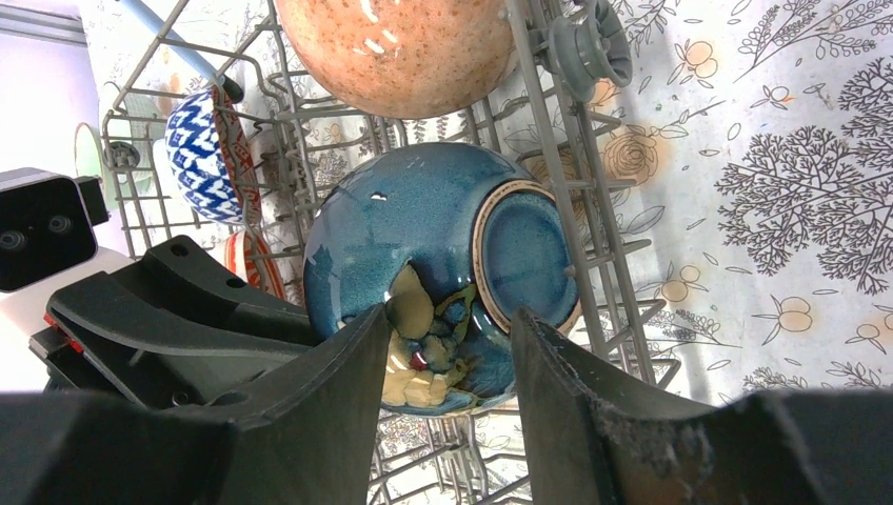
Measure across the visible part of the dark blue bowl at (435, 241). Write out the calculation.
Real size ≈ 10.8 cm
Edges: (406, 147), (468, 409)
Apparent size = √((468 - 406)² + (409 - 147)²) = 269 px
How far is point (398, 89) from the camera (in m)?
0.201
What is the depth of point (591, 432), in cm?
6.3
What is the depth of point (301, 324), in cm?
19.5
